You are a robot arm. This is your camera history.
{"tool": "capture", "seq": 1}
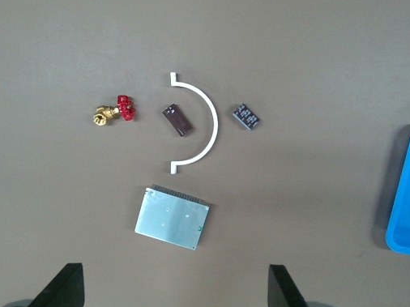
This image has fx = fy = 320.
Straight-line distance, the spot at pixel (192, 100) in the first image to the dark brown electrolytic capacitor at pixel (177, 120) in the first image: 2 in.
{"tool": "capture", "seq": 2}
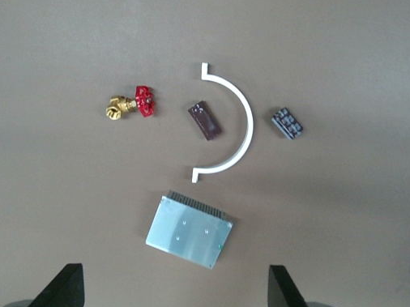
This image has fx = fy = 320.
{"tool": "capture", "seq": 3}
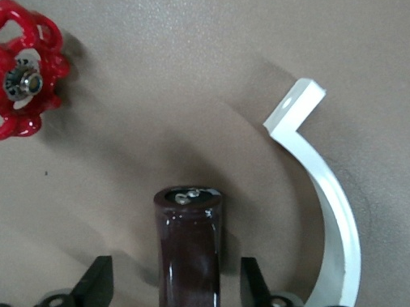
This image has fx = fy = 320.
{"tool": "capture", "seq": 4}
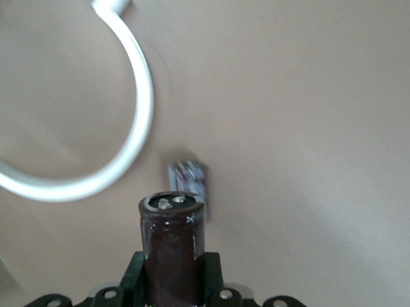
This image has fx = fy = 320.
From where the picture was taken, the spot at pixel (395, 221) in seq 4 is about 11 in away.
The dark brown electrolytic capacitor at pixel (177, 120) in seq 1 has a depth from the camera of 24 in.
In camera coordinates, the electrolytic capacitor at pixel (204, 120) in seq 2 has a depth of 20 in.
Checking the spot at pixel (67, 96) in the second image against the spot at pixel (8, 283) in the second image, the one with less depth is the spot at pixel (67, 96) in the second image.
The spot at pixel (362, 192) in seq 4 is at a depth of 11 in.
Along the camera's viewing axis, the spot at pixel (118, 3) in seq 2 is 20 in out.
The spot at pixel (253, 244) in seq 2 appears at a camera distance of 23 in.
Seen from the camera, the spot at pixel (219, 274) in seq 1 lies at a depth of 27 in.
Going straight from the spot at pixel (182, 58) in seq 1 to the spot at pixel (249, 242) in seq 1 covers 16 in.
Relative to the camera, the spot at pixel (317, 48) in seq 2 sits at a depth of 20 in.
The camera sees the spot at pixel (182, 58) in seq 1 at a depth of 24 in.
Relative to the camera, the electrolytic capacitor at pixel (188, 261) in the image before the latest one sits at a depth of 5 in.
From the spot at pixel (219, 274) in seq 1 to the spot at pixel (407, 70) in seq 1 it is 22 in.
